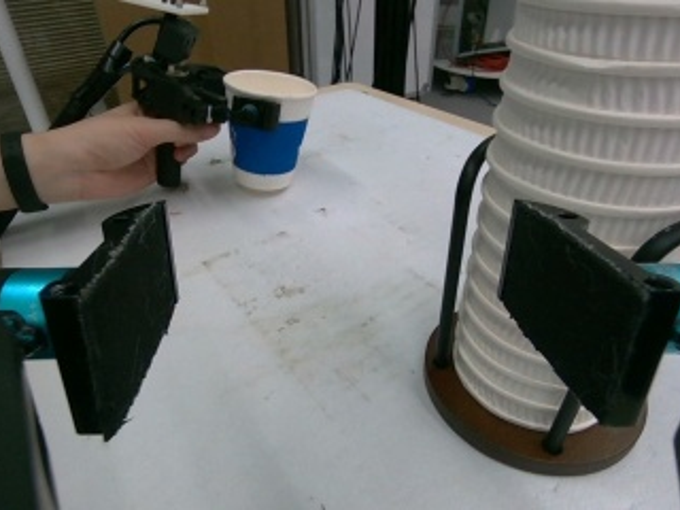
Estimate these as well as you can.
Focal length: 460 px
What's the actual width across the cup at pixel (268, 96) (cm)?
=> Approximately 6.6 centimetres.
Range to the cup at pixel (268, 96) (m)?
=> Approximately 0.374 metres.
